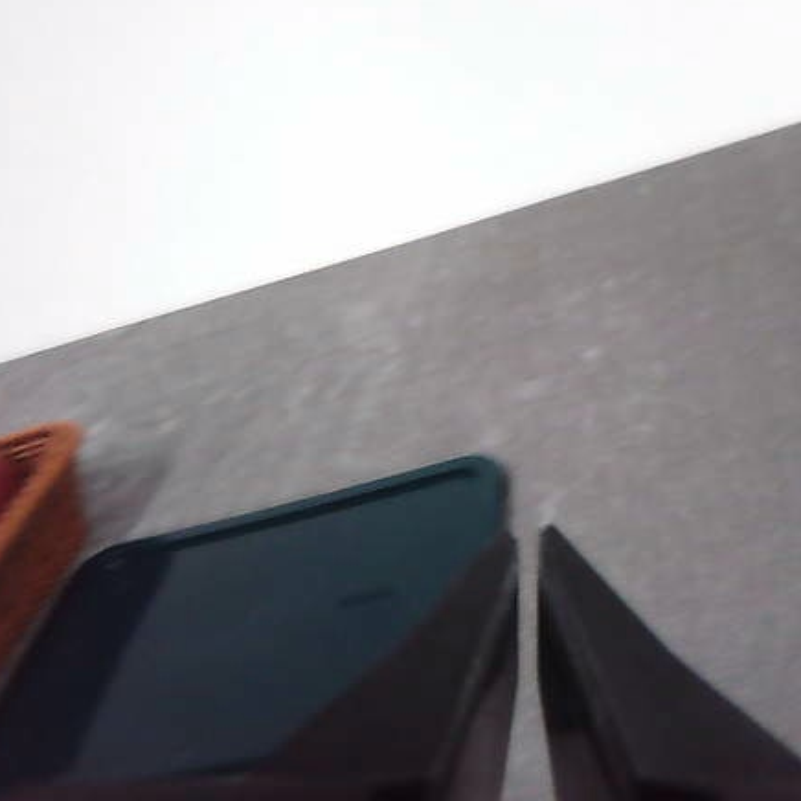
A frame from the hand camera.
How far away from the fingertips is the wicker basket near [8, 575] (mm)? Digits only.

447

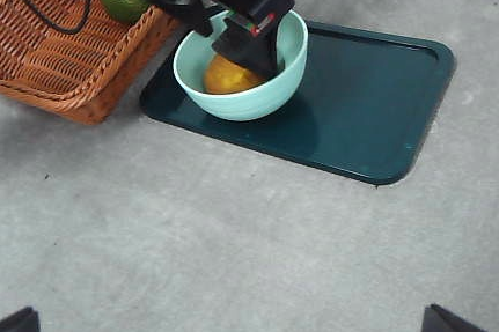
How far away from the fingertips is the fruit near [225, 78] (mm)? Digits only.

359

